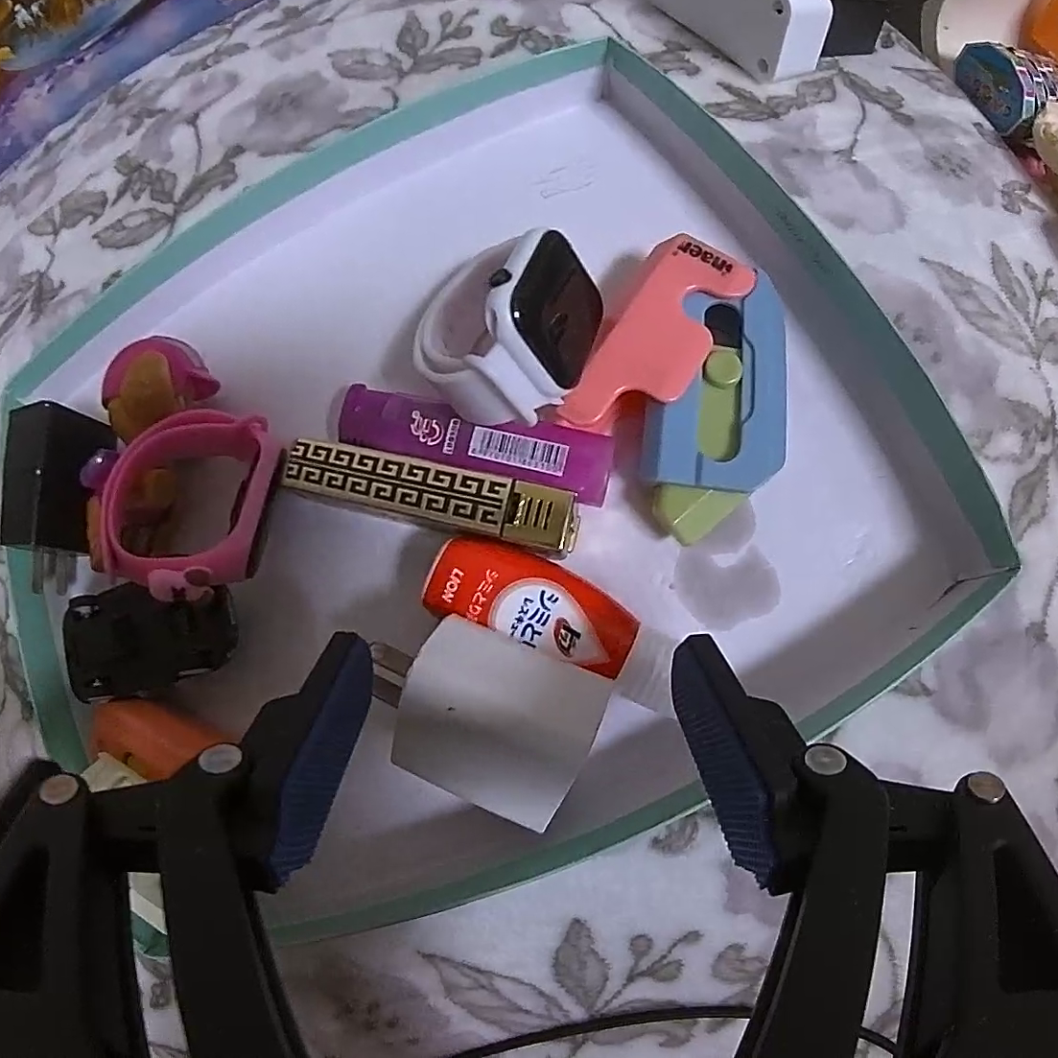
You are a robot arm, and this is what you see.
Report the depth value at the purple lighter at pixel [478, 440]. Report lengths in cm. 15.7cm
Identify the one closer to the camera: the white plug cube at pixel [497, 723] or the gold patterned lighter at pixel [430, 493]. the white plug cube
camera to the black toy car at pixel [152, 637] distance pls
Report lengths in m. 0.144m
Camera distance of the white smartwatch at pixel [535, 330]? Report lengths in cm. 13.1cm
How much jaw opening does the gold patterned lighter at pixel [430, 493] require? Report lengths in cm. 1.6cm
